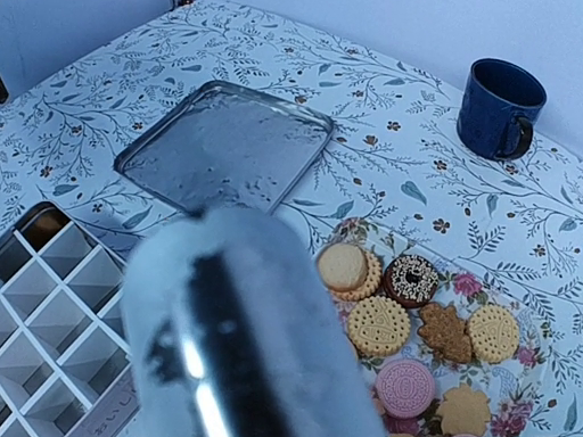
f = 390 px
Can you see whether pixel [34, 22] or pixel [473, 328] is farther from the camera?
pixel [34, 22]
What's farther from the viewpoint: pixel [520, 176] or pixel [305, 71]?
pixel [305, 71]
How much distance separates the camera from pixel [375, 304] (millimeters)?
285
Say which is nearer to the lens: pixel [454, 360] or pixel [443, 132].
pixel [454, 360]
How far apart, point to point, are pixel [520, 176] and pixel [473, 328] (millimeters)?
209
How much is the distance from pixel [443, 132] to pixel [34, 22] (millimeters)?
670
